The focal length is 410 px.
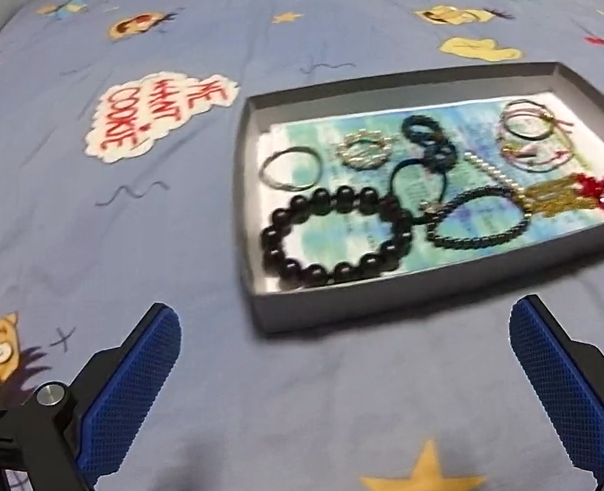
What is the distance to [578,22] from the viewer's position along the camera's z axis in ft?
1.611

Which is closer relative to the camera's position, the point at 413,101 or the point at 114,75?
the point at 413,101

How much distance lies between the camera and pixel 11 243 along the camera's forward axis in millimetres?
260

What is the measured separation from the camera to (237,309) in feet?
0.736

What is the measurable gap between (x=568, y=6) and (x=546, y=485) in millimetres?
777

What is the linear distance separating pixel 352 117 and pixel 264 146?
0.078 meters

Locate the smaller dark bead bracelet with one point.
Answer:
(478, 220)

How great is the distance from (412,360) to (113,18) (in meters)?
0.712

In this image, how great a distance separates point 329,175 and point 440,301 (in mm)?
123

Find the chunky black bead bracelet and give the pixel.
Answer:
(337, 237)

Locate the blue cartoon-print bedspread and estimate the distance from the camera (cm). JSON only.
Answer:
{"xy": [280, 68], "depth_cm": 40.4}

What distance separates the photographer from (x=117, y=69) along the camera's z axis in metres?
0.440

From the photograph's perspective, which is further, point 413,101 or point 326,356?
point 413,101

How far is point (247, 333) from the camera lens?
8.39 inches

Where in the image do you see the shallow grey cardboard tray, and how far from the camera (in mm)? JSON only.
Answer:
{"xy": [582, 247], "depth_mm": 196}

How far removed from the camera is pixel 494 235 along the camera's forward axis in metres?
0.232

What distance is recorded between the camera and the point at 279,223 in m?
0.251

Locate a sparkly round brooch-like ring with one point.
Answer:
[364,150]

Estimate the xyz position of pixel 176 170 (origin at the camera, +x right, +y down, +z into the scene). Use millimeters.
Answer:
(-97, -55, 304)

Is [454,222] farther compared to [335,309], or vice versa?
[454,222]

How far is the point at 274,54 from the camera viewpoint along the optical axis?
17.10 inches

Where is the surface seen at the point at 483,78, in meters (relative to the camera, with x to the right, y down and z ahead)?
(0.158, -0.144, 0.317)

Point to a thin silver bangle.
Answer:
[291,167]
